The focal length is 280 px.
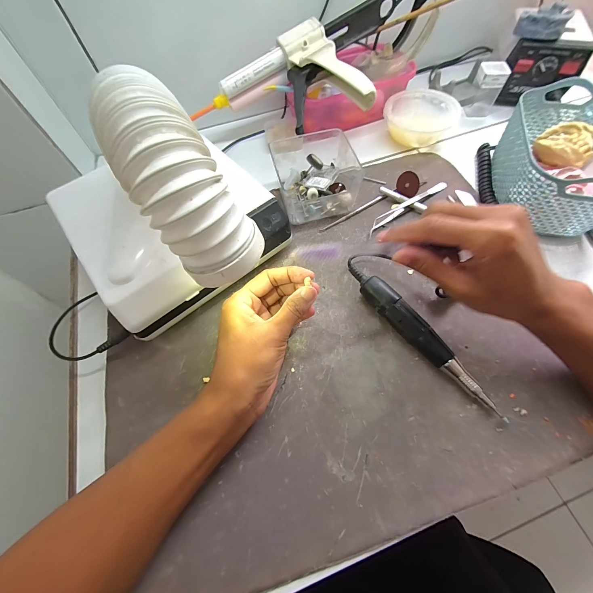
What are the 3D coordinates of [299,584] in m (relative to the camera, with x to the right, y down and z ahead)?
(0.002, 0.213, 0.206)

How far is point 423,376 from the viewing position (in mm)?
266

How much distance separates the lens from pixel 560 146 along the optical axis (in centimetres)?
32.9

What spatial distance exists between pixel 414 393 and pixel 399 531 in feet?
0.348

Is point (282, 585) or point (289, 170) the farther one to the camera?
point (289, 170)

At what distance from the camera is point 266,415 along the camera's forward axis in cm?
25.8

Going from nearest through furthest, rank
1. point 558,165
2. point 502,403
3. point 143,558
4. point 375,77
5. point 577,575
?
point 143,558, point 502,403, point 558,165, point 375,77, point 577,575

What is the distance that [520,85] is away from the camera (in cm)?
42.5

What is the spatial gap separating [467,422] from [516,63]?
510 millimetres

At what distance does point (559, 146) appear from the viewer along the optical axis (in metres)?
0.329

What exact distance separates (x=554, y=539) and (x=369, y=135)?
1.229m

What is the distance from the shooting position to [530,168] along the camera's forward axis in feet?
0.933

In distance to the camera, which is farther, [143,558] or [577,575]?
[577,575]

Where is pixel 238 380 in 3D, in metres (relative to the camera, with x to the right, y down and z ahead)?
(-0.043, 0.062, 0.205)

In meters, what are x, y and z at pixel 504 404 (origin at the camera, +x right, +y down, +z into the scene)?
(0.190, 0.099, 0.254)

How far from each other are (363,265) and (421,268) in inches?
4.26

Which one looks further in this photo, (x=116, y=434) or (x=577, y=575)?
(x=577, y=575)

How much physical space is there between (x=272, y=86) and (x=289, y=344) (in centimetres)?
35.2

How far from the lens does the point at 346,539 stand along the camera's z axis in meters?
0.215

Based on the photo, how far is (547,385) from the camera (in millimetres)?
257

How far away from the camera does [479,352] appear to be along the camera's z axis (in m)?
0.275

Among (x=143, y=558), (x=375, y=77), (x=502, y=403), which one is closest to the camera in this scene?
(x=143, y=558)

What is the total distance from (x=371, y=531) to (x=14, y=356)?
591 mm
